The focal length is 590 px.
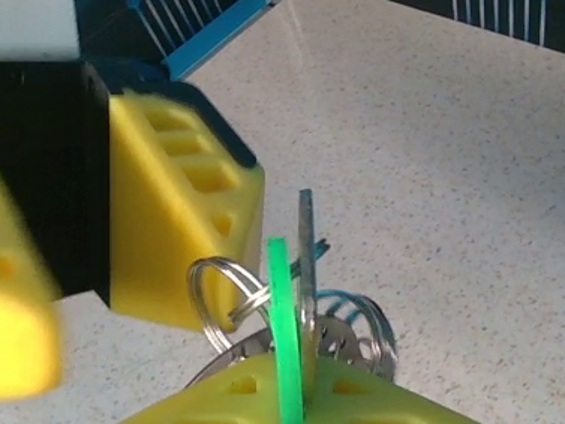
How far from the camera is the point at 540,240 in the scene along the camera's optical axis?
48.5 cm

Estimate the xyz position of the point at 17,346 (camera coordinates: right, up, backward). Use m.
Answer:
(-0.039, -0.019, -0.087)

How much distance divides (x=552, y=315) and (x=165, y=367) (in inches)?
12.65

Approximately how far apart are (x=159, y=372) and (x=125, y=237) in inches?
15.91

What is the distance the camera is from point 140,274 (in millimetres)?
144

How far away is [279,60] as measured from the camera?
739mm

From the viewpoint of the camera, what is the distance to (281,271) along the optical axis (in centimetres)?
7.0

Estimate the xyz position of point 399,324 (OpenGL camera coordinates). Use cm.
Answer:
(9.5, -9.0, -48.1)

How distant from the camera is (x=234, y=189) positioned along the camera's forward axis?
12.8 cm

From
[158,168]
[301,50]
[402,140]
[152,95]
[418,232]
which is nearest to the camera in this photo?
[158,168]

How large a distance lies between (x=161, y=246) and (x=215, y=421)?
2.52 inches

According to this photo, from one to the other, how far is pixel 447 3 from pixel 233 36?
30.5 cm

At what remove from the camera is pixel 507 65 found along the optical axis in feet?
2.01

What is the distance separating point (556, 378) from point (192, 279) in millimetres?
382

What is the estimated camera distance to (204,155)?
0.439 feet

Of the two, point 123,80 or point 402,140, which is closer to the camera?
point 123,80

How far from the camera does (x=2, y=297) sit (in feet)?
0.28

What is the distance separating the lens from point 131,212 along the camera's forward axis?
0.14 metres

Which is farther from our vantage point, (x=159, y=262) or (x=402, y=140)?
(x=402, y=140)

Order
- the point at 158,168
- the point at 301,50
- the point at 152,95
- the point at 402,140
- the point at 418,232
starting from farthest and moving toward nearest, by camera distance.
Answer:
the point at 301,50
the point at 402,140
the point at 418,232
the point at 152,95
the point at 158,168

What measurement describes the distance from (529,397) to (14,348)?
1.343 ft

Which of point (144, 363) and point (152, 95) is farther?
point (144, 363)

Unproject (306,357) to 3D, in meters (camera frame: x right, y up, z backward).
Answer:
(0.003, -0.018, -0.074)
